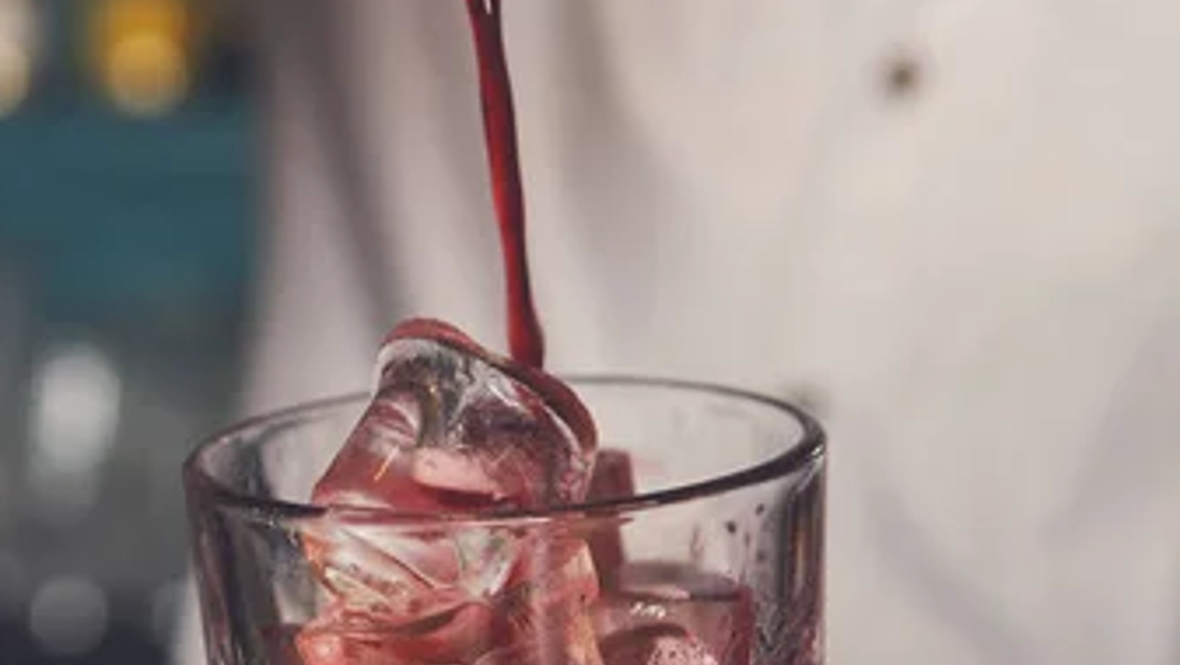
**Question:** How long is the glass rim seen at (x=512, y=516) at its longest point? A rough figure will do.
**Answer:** I make the glass rim seen at (x=512, y=516) about 8 cm.

